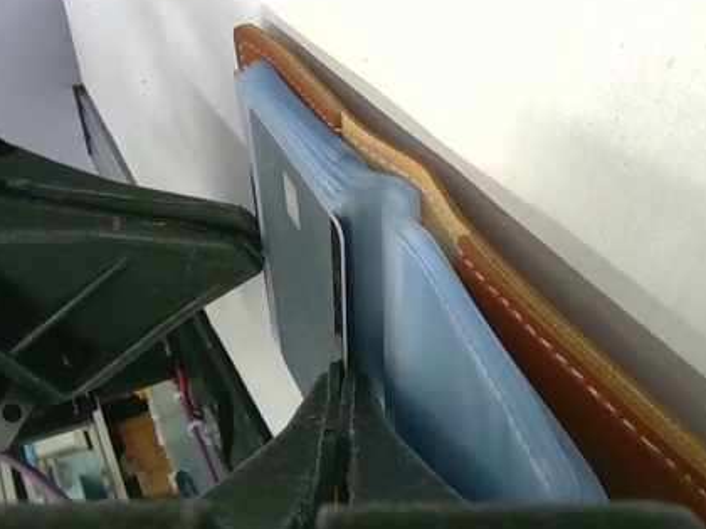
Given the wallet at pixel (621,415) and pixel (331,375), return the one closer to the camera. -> the wallet at pixel (621,415)
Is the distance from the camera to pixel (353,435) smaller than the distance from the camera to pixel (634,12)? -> no
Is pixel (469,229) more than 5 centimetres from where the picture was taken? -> yes
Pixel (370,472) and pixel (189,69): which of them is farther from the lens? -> pixel (189,69)
